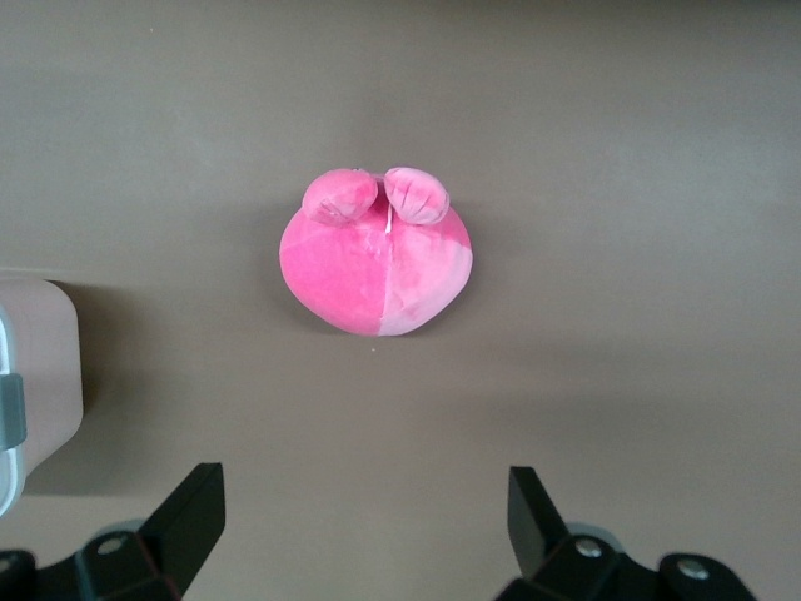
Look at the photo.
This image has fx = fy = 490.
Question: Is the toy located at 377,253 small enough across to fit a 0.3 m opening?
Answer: Yes.

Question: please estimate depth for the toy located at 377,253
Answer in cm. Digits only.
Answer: 40.5

